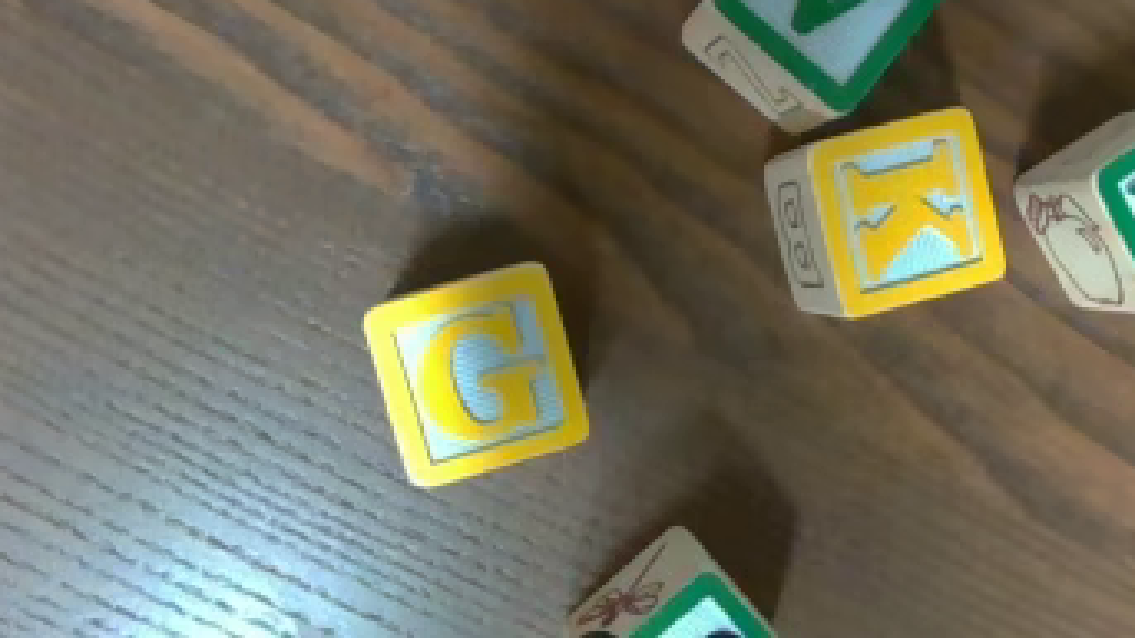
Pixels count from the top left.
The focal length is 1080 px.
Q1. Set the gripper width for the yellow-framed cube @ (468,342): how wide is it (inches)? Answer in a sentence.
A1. The estimated width of the yellow-framed cube @ (468,342) is 1.2 inches.

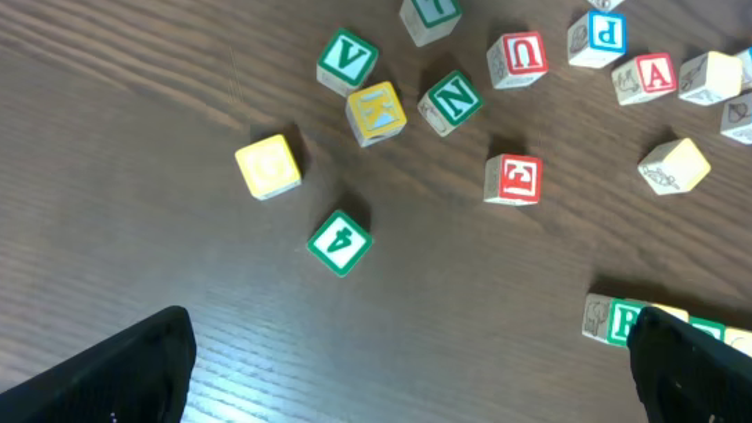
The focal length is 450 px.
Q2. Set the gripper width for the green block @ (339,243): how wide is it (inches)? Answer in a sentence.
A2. The estimated width of the green block @ (339,243) is 1.1 inches.

